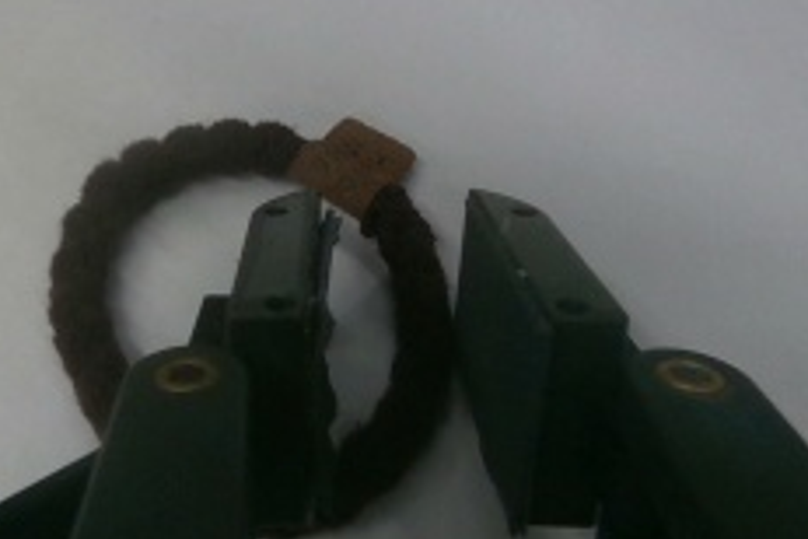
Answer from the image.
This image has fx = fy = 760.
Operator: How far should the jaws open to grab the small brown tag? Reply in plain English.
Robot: Just about 0.5 inches.
